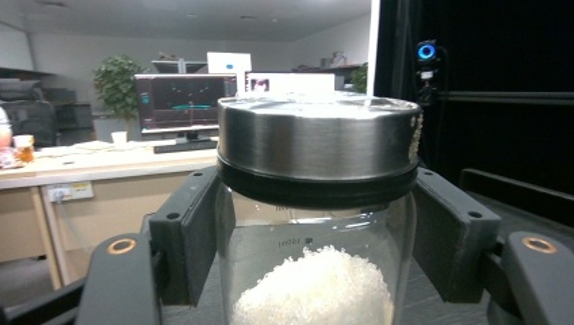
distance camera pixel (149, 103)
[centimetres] 175 cm
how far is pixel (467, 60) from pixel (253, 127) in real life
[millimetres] 1297 mm
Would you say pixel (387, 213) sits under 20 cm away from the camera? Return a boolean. true
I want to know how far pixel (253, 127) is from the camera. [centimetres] 7 cm
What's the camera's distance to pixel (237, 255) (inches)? 3 in
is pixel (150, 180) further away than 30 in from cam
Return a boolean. true
